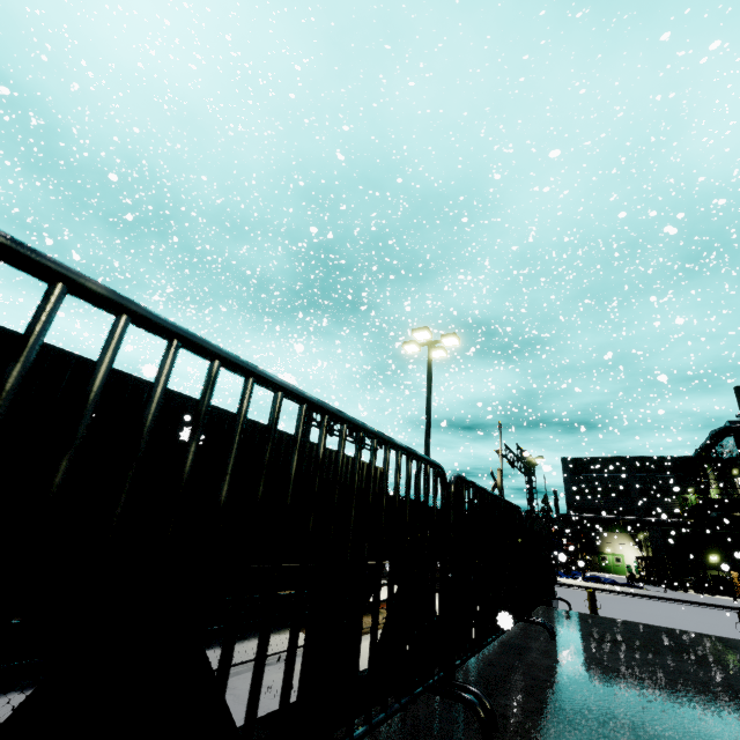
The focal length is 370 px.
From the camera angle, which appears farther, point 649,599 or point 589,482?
point 589,482

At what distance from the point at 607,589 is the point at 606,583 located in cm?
457

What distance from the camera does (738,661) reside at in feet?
9.34

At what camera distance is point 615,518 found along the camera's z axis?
4862 cm

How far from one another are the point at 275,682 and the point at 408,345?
12.4 m

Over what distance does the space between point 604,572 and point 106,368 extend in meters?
62.6

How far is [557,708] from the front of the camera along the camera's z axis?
1.69 m

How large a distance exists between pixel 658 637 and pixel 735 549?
4286cm

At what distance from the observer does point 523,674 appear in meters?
2.09

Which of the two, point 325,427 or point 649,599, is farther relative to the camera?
point 649,599

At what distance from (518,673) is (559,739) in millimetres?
764

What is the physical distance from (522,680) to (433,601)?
3.43 feet

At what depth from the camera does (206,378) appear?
0.74 metres

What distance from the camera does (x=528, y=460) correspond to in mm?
29328

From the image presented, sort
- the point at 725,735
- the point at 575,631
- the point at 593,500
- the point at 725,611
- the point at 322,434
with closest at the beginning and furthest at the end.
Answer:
the point at 322,434
the point at 725,735
the point at 575,631
the point at 725,611
the point at 593,500

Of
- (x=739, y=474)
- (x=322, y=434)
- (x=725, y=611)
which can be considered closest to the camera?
(x=322, y=434)

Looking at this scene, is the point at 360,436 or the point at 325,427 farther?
the point at 360,436

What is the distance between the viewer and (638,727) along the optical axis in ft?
5.17

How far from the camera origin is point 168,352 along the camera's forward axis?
2.21ft

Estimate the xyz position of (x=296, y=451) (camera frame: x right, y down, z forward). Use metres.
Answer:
(-0.18, 0.20, 0.93)

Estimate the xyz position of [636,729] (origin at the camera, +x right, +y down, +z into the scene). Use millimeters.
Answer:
(1125, 1516, 1562)

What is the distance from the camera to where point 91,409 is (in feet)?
1.82

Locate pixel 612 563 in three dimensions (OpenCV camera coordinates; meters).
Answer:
(31.51, 25.19, 48.12)
